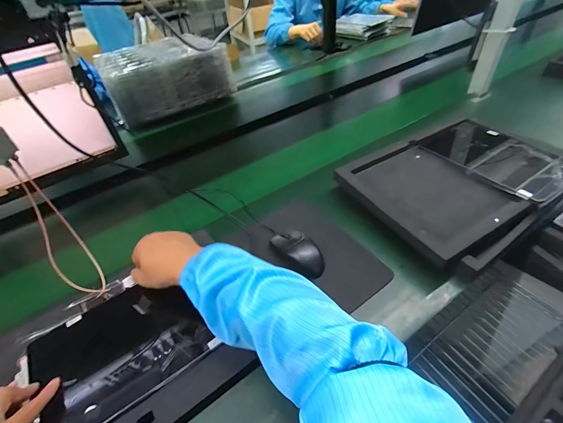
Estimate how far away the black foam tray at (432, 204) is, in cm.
57.0
